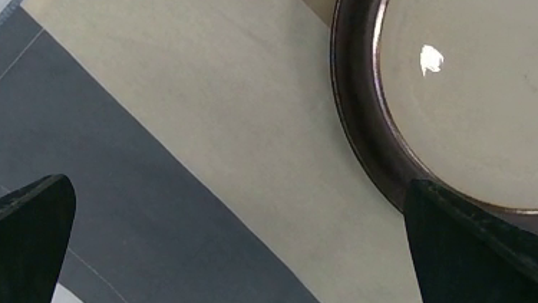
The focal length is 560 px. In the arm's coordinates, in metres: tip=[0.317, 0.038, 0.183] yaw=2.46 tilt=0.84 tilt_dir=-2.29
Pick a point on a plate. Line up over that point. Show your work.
Plate: at (528, 43)
Going straight down, the gripper lands at: (239, 145)
Gap right in the image ≈ 0.156 m
Gap up in the image ≈ 0.054 m
Image right, in the arm's axes = (cos(yaw), sin(yaw)) = (cos(2.46), sin(2.46)) = (-0.777, 0.630)
Image up, in the arm's axes = (-sin(yaw), cos(yaw)) = (-0.630, -0.777)
Move = gap right × image right + gap up × image up = 0.156 × (-0.777, 0.630) + 0.054 × (-0.630, -0.777) = (-0.155, 0.056) m
New position = tip + move = (0.317, 0.038) + (-0.155, 0.056) = (0.162, 0.094) m
Length of the move = √((-0.155)² + 0.056²) = 0.165 m
Lined up already (within 0.02 m)? 0.165 ≥ 0.02, so no
